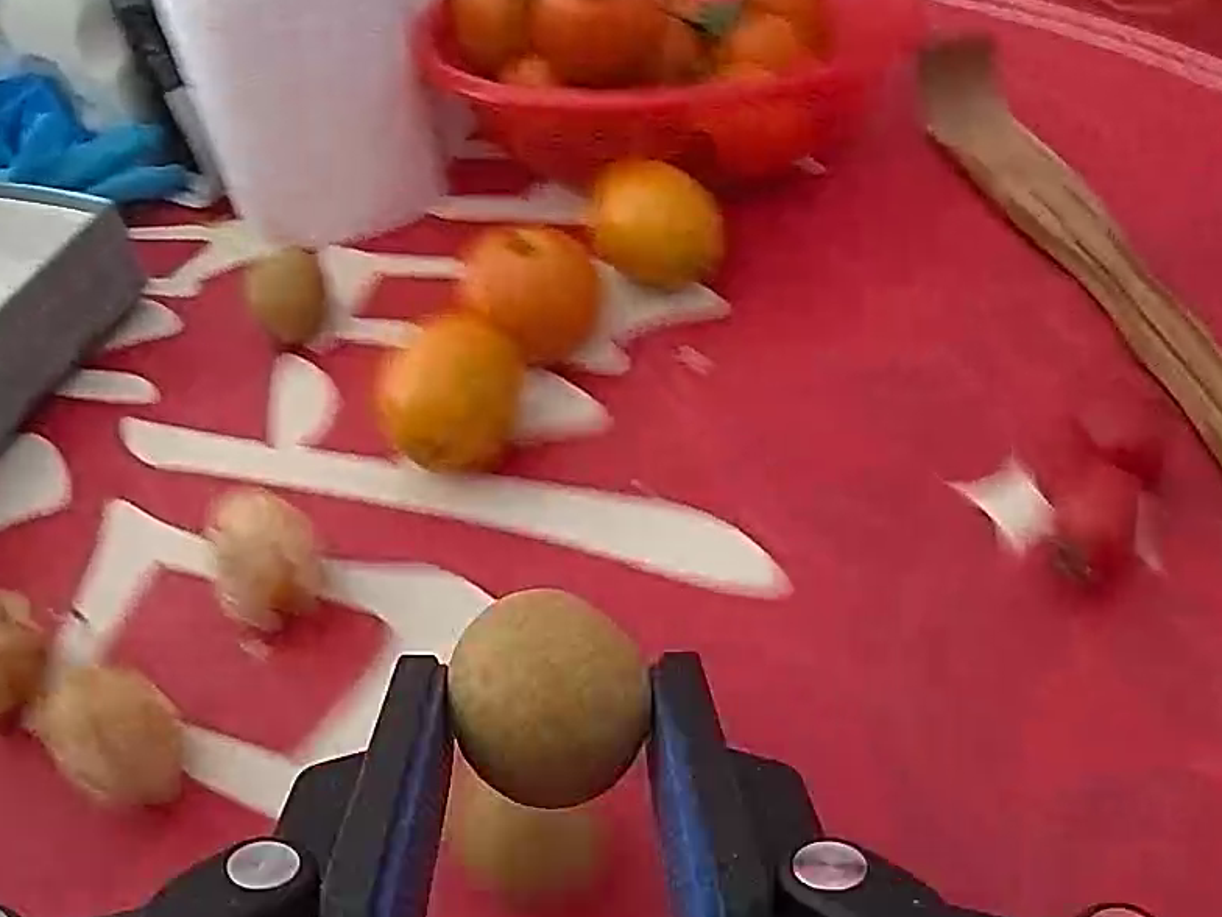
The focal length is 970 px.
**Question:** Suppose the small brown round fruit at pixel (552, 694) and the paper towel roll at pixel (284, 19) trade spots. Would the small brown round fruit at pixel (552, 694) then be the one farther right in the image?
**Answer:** No

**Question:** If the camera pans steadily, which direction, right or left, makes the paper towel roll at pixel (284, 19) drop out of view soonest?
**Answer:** Right

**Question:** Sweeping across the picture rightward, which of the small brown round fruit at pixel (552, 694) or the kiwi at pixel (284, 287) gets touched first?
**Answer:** The kiwi

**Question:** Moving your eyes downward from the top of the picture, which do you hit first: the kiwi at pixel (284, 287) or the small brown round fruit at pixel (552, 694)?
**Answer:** The kiwi

